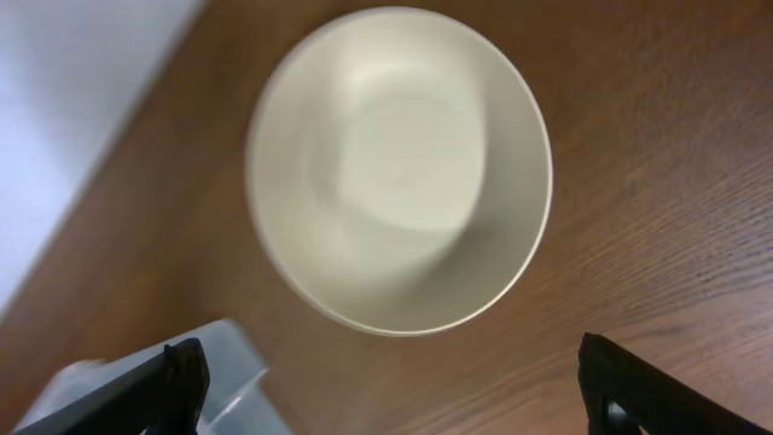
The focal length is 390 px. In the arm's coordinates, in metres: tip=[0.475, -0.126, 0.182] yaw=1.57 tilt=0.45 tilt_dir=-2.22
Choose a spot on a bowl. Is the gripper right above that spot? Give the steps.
Bowl: at (401, 168)
Spot straight below the gripper: (482, 225)
Error right in the picture ≈ -0.060 m
Error up in the picture ≈ 0.037 m
Picture right, in the arm's axes = (cos(yaw), sin(yaw)) = (cos(1.57), sin(1.57)) = (0.001, 1.000)
Picture up, in the arm's axes = (-sin(yaw), cos(yaw)) = (-1.000, 0.001)
Move = error right × picture right + error up × picture up = -0.060 × (0.001, 1.000) + 0.037 × (-1.000, 0.001) = (-0.037, -0.060) m
Target = tip + move = (0.475, -0.126) + (-0.037, -0.060) = (0.438, -0.186) m
Length of the move = √((-0.037)² + (-0.060)²) = 0.070 m
Lined up (within 0.02 m)? 0.070 ≥ 0.02, so no
